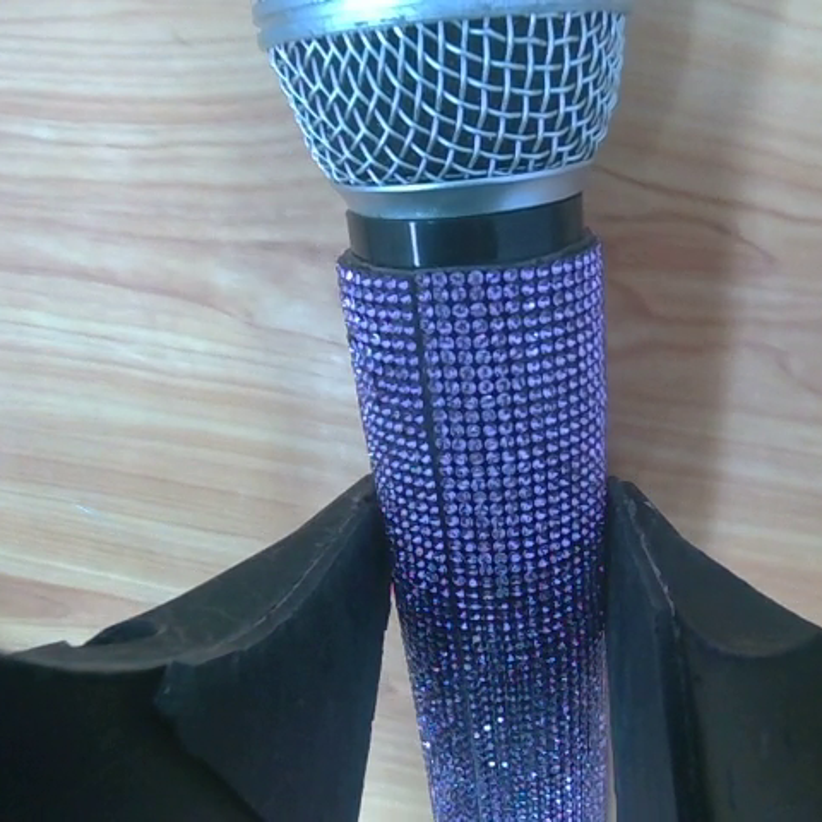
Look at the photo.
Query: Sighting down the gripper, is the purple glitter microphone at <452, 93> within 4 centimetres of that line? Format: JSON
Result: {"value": false}
